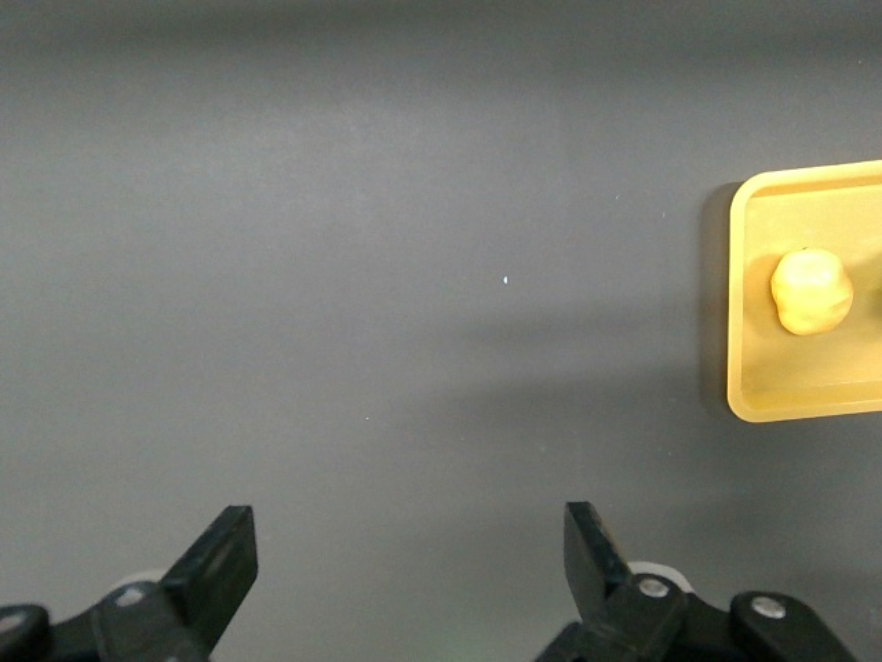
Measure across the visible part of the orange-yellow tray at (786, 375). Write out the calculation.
True span: about 26.6 cm
Edge pixels: (804, 168), (804, 417)
Apparent span = 417 - 168 = 249 px
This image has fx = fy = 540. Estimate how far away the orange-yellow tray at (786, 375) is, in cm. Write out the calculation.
Distance = focal length * true span / apparent span = 540 * 26.6 / 249 = 57.7 cm
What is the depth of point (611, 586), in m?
0.113
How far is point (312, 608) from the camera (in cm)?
65.5
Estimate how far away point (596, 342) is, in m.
0.585
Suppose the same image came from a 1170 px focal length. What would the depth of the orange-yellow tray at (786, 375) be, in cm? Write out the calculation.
Distance = focal length * true span / apparent span = 1170 * 26.6 / 249 = 125.0 cm
